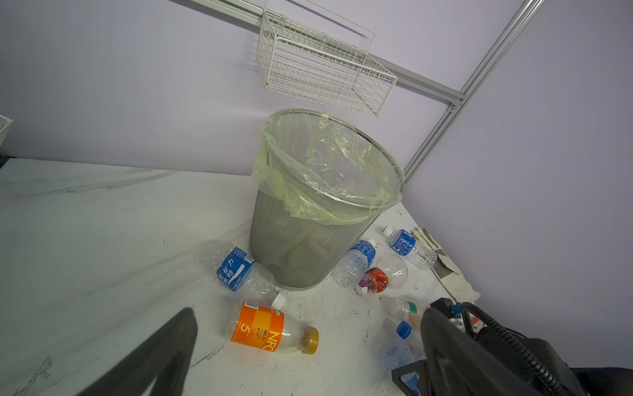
Centering the tool tip on the orange-label bottle seen at [260, 322] calls for a sideways translation of 79 millimetres to the left.
For the fingertips to be even with the orange-label bottle seen at [260, 322], the arm must advance 178 millimetres.
